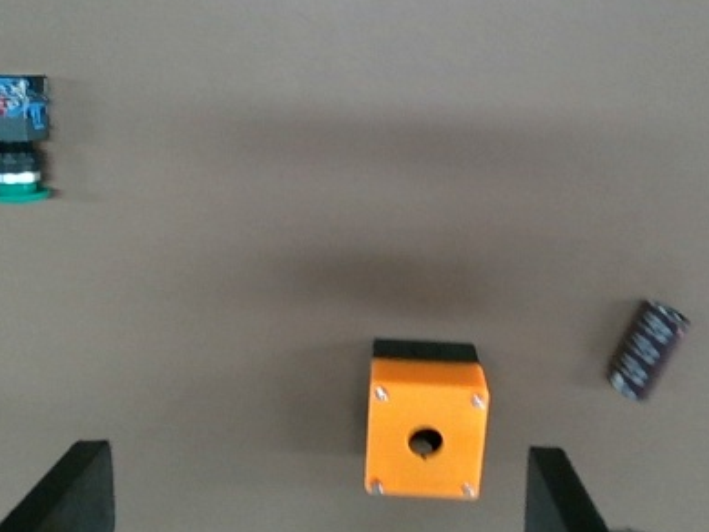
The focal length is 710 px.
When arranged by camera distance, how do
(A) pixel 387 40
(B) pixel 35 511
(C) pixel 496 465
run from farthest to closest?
(C) pixel 496 465 > (A) pixel 387 40 > (B) pixel 35 511

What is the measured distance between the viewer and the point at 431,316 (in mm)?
485

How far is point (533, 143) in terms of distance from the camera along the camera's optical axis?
0.44 m

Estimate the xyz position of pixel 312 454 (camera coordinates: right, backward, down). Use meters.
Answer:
(-0.030, -0.527, 0.136)

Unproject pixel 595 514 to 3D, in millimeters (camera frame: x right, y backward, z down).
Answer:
(41, -121, 42)

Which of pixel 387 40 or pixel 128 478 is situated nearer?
pixel 387 40

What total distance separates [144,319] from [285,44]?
21.2 cm

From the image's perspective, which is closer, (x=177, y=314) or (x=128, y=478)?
(x=177, y=314)

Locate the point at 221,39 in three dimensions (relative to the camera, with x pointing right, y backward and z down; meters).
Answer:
(-0.082, -0.426, -0.140)

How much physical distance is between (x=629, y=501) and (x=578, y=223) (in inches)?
8.77

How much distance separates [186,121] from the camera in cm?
44.5

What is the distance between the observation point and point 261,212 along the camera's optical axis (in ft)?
1.52

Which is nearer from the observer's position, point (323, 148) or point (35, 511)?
point (35, 511)

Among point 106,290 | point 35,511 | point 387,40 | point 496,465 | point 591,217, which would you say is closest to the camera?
point 35,511

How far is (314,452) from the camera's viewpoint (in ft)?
1.73

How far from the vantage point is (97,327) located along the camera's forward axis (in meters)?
0.50

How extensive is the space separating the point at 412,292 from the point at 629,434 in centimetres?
19.1

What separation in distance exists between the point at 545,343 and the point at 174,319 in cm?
25.7

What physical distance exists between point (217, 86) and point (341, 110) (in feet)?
0.26

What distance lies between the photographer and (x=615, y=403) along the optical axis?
1.649 ft

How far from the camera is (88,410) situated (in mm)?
522

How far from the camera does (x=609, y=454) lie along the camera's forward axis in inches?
20.35

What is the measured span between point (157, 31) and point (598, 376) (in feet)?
1.22
